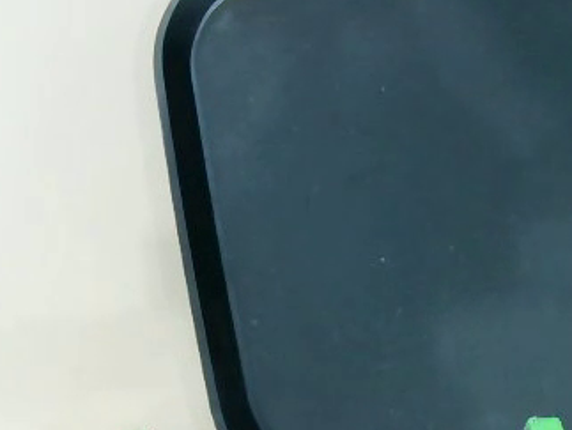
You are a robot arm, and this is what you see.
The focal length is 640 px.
Input: For the log: distance between the spot at pixel (261, 160) and the spot at pixel (411, 34)? In inches, please. Round it. Format: JSON
Output: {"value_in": 4}
Input: Depth of the spot at pixel (50, 239) from the viewer? In inches, please. Round it. Format: JSON
Output: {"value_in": 12}
Input: I want to know how far the spot at pixel (411, 34) is from the camera. In inches, please. Round it. Format: JSON
Output: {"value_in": 11}
Input: The spot at pixel (50, 239) to the spot at pixel (500, 184), how far? In inches, please. Round it. Format: JSON
Output: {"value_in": 8}
Input: Tell me how far into the scene the spot at pixel (261, 160) sits, measured from the camera. In inches, please. Round it. Format: JSON
Output: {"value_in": 11}
Input: What's the distance to the spot at pixel (91, 114) from the camera position? In inches, please. Round it. Format: JSON
Output: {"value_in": 12}
Input: What distance separates the spot at pixel (115, 151) from the spot at pixel (91, 114)? In inches, please. Round it. Format: JSON
Output: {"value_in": 1}
Input: How far away does the spot at pixel (115, 151) sit from the point where this was shot? In inches, please. Round it. Format: JSON
Output: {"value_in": 12}
